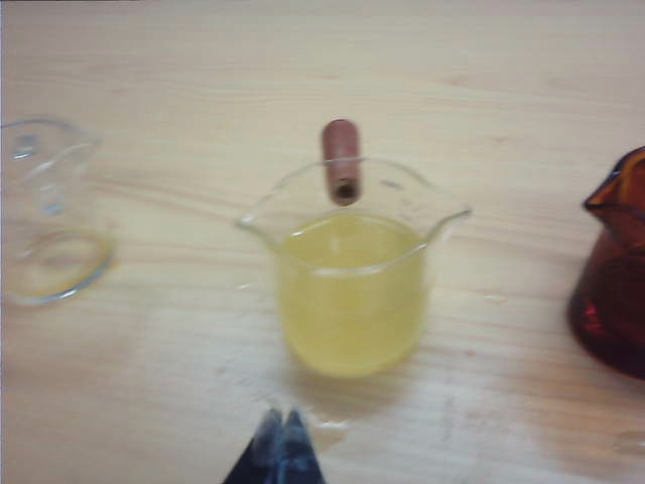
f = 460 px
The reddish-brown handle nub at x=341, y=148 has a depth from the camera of 20 cm.
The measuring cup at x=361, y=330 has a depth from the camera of 15 cm.
